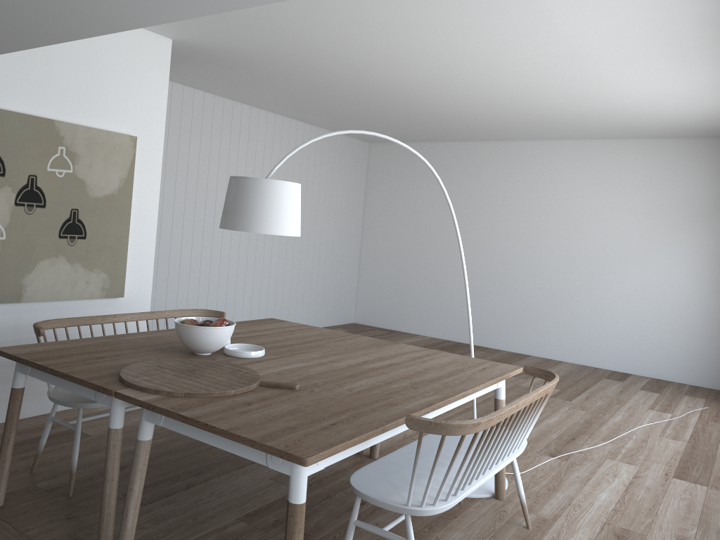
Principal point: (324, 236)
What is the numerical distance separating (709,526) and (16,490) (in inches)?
144

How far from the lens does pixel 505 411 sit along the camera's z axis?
2371mm

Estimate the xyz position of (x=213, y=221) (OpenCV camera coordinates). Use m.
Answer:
(-1.27, -0.17, 7.14)

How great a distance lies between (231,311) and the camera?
24.6ft

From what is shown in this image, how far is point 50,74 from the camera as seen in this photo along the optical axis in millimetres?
4154

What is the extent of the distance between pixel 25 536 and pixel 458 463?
1.91m

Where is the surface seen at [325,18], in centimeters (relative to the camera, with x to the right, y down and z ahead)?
(1, -146, 417)

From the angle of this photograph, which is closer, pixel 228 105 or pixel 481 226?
pixel 228 105

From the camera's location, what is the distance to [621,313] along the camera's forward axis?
7.57m

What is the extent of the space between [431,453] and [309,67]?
3674 mm

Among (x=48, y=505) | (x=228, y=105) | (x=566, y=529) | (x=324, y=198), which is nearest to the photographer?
(x=48, y=505)

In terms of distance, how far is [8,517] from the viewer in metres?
2.86

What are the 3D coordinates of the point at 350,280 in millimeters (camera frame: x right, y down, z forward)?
(410, 683, 9608)

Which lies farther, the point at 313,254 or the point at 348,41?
the point at 313,254

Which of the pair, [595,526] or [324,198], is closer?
[595,526]

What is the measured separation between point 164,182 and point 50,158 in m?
2.40

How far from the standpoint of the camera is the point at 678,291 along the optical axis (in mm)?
7231

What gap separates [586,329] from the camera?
25.6 ft

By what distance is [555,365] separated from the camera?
760cm

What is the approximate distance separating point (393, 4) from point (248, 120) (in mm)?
3912

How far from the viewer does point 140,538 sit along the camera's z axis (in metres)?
2.77

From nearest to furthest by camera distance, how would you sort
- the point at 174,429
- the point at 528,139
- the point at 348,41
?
the point at 174,429, the point at 348,41, the point at 528,139

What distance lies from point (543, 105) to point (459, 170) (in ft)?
8.89
